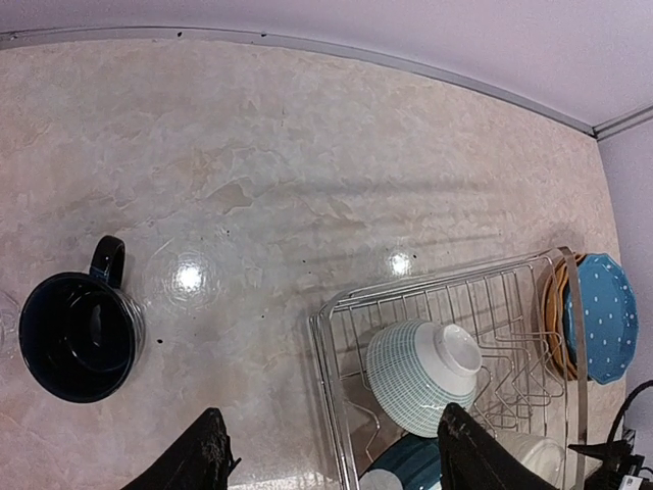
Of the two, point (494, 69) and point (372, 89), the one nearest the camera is point (372, 89).
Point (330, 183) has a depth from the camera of 373 mm.
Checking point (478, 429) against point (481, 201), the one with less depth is point (478, 429).
